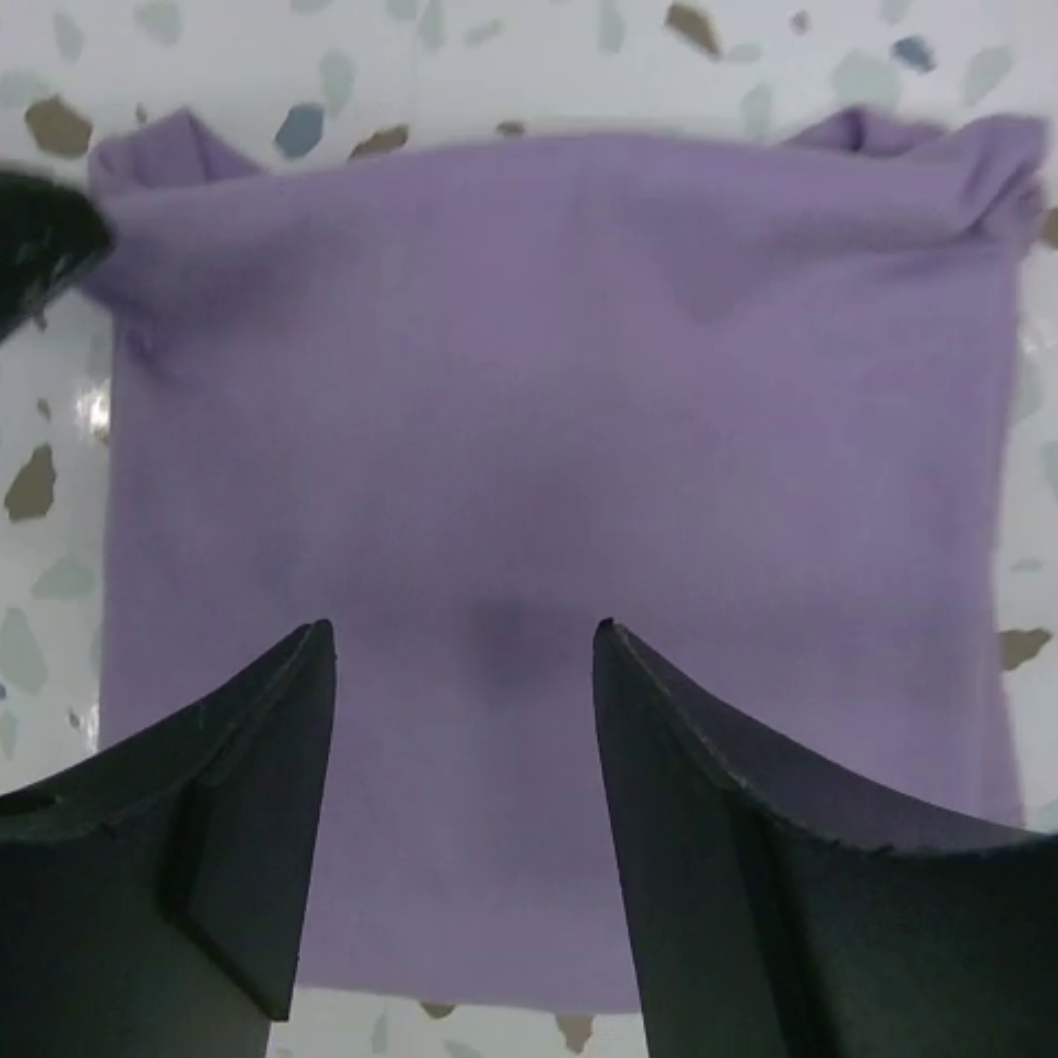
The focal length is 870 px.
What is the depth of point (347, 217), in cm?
20.0
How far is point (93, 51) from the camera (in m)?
0.239
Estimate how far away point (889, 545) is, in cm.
19.9
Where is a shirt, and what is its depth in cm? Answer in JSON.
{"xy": [563, 375], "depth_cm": 20.1}
